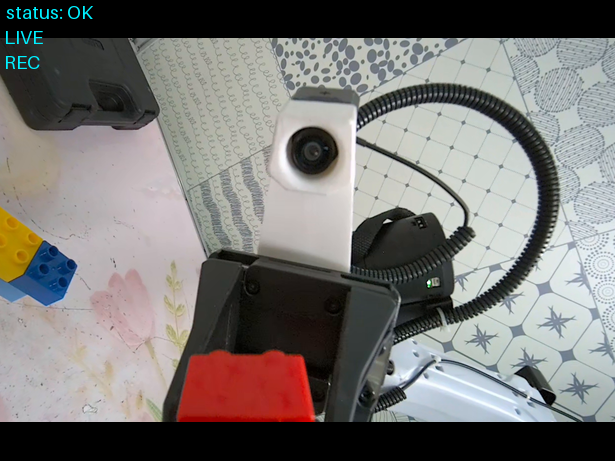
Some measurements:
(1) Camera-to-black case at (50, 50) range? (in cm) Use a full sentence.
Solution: The black case at (50, 50) appears at a camera distance of 35.3 centimeters.
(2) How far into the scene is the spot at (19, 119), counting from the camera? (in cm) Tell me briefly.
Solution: The depth of the spot at (19, 119) is 35.1 centimeters.
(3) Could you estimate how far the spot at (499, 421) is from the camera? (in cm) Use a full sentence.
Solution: The spot at (499, 421) lies at roughly 34.1 centimeters from the camera.
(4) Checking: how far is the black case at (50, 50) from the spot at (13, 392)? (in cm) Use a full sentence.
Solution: The distance from the black case at (50, 50) to the spot at (13, 392) is 35.4 centimeters.
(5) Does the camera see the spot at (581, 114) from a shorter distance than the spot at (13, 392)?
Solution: No.
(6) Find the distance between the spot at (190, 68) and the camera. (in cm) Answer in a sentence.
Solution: The distance from the camera to the spot at (190, 68) comes out to 72.5 centimeters.
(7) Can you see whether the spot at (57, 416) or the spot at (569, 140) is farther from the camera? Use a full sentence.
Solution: Checking the spot at (57, 416) against the spot at (569, 140), the farther from the camera turns out to be the spot at (569, 140).
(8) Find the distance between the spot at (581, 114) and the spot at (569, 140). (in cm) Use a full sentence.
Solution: The distance from the spot at (581, 114) to the spot at (569, 140) is 3.6 centimeters.
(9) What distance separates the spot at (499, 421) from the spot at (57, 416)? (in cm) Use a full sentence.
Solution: The vector from the spot at (499, 421) to the spot at (57, 416) has a length of 42.5 centimeters.
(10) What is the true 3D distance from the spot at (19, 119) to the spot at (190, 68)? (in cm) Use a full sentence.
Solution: Between the spot at (19, 119) and the spot at (190, 68), the distance is 43.6 centimeters.
